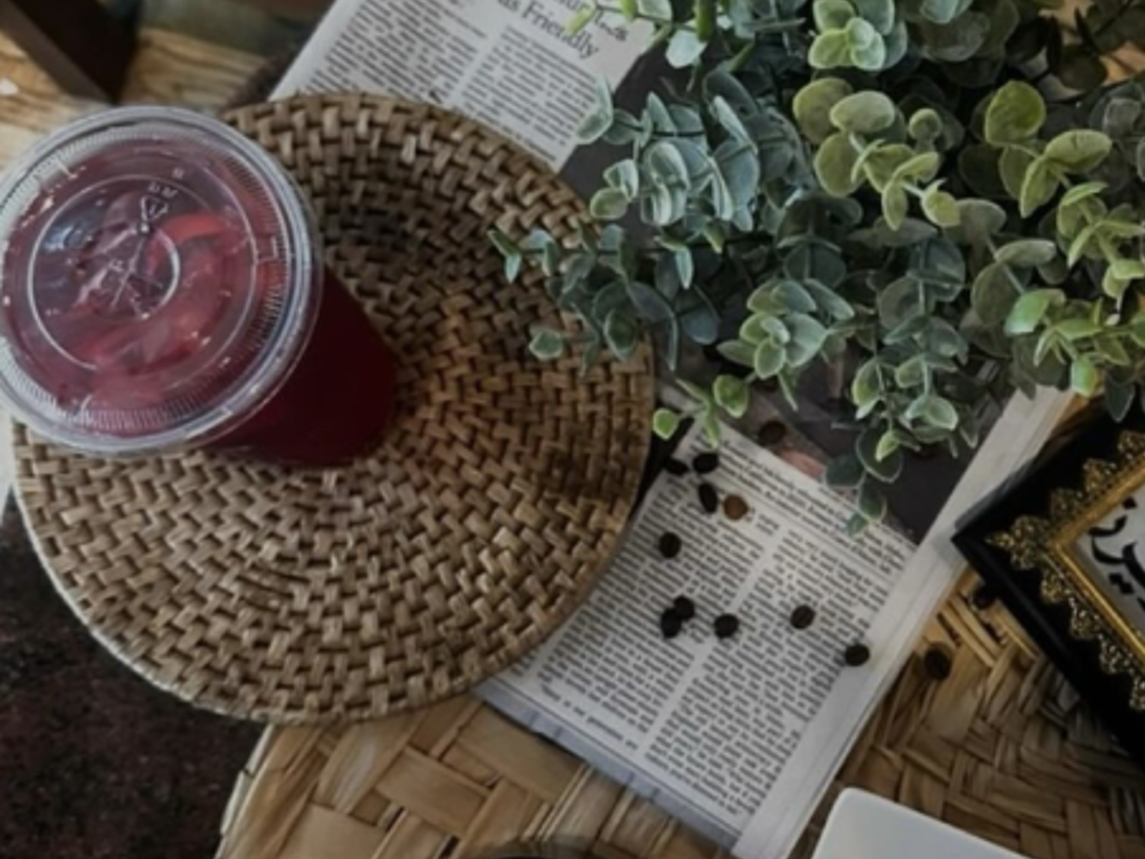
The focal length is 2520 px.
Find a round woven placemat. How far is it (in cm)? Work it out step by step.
Location: (393, 513)
Opposite edges: (206, 705), (556, 178)
Apparent size = √((556 − 206)² + (705 − 178)²) = 633 px
Actual size ≈ 22.2 cm
Distance from the camera = focal length × actual size ÷ apparent size = 2520 × 22.2 ÷ 633 = 88.4 cm
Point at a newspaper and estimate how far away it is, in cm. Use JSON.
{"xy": [781, 520], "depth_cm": 92.2}
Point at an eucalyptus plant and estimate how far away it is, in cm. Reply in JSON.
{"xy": [920, 89], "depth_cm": 72.6}
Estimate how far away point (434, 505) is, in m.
0.886
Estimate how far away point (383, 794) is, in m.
0.895
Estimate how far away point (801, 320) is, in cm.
71.6
